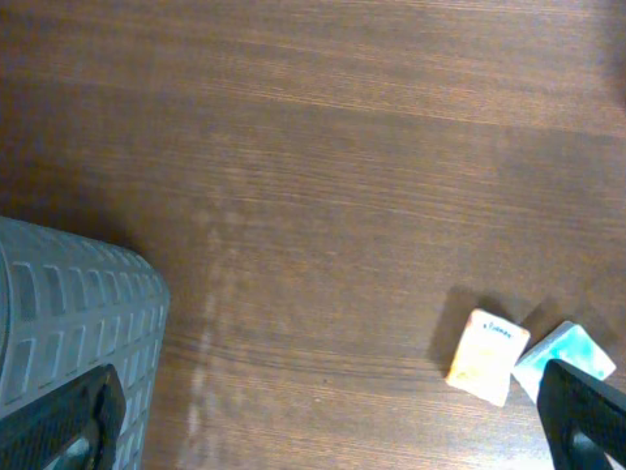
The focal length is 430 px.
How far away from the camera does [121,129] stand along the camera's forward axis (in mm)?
457

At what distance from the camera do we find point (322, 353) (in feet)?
1.383

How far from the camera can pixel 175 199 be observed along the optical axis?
0.446 metres

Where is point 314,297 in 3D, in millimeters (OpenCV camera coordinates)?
(2, 62, 426)

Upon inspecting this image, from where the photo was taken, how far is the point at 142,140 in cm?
45.4

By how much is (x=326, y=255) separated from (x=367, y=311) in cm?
6.9

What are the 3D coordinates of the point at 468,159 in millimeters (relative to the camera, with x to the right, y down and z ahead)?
(159, -77, 424)

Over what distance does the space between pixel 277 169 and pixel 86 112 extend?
0.705ft

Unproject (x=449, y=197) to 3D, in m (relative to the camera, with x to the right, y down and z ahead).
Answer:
(0.138, -0.038, 0.423)

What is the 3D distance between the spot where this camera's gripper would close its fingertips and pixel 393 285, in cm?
33.5

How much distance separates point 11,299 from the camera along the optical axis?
186 millimetres

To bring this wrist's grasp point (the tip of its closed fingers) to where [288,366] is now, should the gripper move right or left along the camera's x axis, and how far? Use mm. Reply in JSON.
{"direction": "left", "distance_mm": 28}

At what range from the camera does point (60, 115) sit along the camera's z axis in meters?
0.464

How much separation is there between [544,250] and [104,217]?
451mm

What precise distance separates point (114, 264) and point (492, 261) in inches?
13.41

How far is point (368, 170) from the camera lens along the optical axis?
1.417ft

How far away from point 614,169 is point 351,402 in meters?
0.354

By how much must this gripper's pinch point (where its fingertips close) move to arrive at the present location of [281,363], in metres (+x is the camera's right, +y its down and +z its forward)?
(-0.035, 0.094, 0.329)

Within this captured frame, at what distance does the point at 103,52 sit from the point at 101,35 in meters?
0.020

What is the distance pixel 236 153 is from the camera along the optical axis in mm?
445

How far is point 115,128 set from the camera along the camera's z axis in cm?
45.8

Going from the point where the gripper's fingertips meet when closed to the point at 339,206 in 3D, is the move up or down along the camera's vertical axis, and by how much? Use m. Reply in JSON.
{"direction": "up", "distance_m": 0.062}
